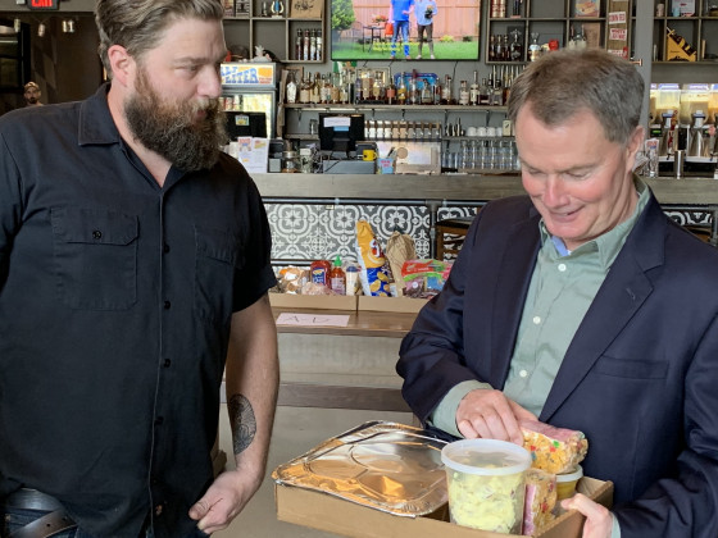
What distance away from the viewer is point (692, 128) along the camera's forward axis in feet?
35.9

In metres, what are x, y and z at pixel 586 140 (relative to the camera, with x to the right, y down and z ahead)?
(0.35, -0.20, 1.54)

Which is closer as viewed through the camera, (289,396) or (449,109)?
(289,396)

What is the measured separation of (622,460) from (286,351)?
222cm

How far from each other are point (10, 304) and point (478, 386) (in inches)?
32.6

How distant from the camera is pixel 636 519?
1428 millimetres

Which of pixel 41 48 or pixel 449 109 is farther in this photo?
pixel 41 48

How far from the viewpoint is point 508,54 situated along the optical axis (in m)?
10.8

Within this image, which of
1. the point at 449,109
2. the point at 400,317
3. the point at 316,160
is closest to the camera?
the point at 400,317

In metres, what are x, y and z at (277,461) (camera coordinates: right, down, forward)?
(-0.38, 0.90, 4.59)

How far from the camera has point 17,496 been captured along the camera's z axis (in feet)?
5.77

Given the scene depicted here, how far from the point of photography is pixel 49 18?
47.8 feet

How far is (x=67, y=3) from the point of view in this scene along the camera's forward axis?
1016 cm

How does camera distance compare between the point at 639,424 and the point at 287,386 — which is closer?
the point at 639,424

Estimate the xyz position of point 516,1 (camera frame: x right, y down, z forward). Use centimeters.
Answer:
(171, -291, 1080)

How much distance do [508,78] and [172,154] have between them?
377 inches

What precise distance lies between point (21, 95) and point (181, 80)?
13.1 m

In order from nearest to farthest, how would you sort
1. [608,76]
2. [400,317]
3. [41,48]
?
[608,76] < [400,317] < [41,48]

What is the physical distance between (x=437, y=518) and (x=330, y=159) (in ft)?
19.8

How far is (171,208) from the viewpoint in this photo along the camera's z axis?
71.1 inches

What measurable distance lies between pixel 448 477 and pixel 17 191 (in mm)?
891

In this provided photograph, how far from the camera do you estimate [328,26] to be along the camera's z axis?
36.3 ft

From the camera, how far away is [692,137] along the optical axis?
10.9 metres
